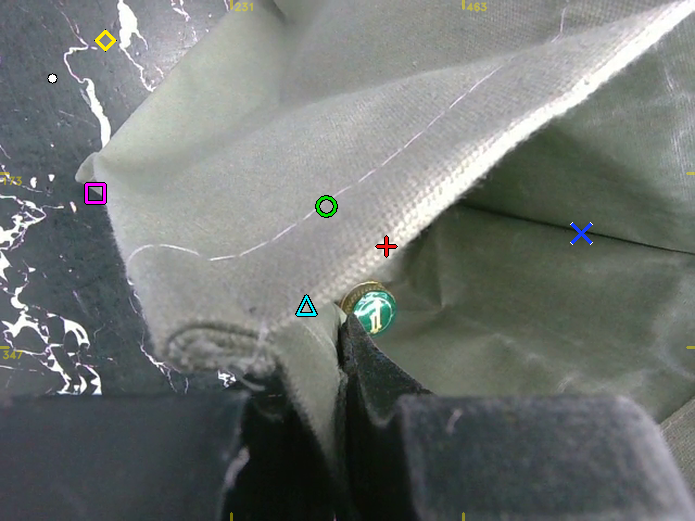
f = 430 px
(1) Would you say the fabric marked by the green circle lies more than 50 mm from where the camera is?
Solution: yep
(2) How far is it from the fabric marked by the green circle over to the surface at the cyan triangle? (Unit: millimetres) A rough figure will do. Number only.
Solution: 23
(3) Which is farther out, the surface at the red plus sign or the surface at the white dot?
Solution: surface at the white dot
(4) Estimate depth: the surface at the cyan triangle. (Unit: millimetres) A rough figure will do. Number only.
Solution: 63
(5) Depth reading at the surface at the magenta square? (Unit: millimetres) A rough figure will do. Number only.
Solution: 312
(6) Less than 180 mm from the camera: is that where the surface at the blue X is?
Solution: nope
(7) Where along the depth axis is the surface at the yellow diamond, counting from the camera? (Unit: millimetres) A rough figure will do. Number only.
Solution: 287
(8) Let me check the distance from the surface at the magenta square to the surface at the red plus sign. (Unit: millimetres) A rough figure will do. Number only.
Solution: 314
